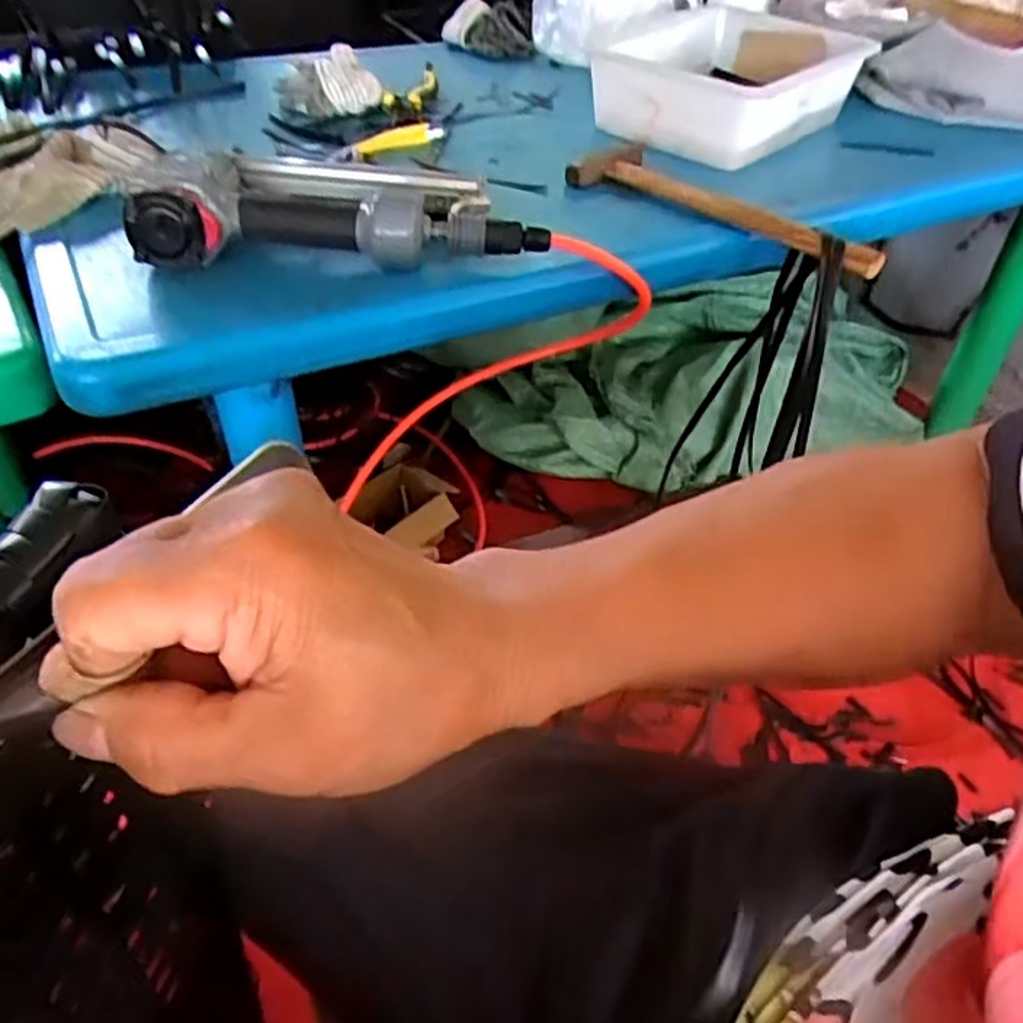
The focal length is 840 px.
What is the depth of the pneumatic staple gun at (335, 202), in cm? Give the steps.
Edges: (125, 230), (551, 233)
Real size ≈ 31.2 cm
Size in pixels = √((551 - 125)² + (233 - 230)²) = 426 px
Distance = focal length · real size / size in pixels = 840 · 31.2 / 426 = 61.5 cm
